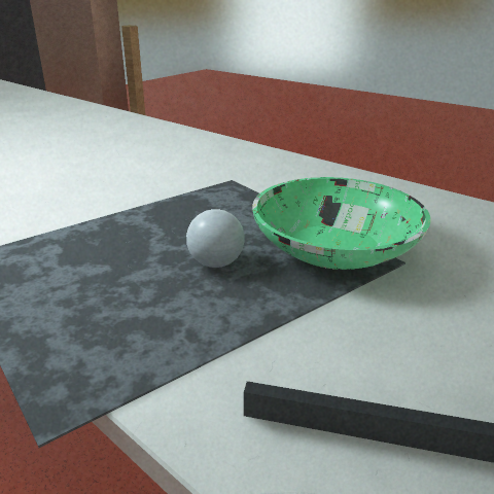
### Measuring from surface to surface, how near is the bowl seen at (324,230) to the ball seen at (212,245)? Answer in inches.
0.6 in

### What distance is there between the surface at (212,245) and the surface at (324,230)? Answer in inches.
6.1 in

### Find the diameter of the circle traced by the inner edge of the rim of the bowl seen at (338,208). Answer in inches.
6.4 in

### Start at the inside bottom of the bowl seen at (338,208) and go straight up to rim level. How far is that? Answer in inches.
1.6 in

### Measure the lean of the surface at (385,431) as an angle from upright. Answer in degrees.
0°

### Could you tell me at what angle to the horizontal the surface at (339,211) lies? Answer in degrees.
39°

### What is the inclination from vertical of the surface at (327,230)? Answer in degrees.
89°

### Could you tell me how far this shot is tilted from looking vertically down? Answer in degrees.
61°

